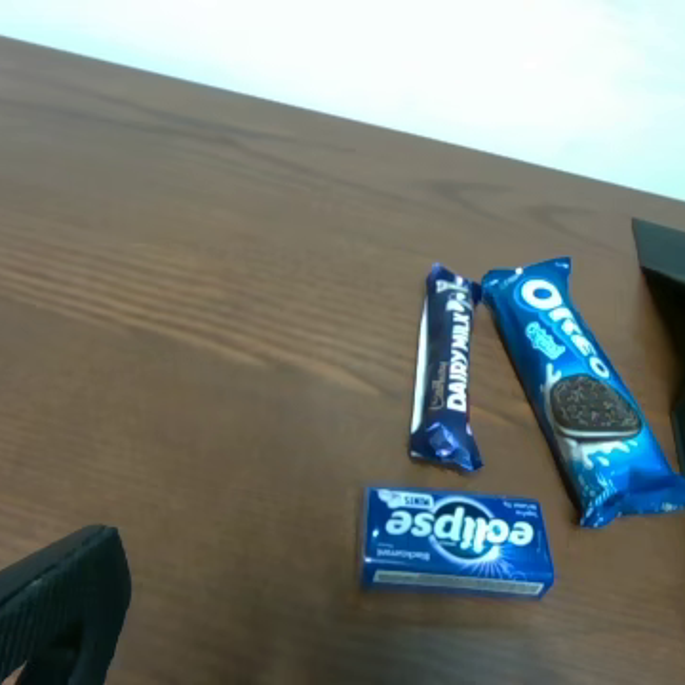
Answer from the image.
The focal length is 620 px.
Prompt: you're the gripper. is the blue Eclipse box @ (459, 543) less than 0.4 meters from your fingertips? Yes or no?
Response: Yes

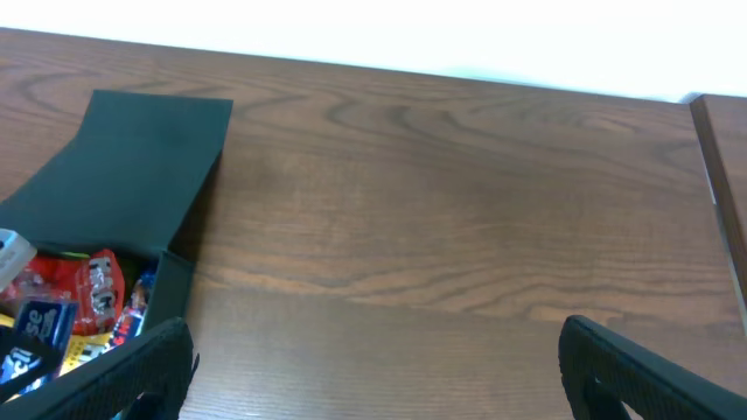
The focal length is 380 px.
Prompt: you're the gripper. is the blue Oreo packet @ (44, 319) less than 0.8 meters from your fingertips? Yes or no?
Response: Yes

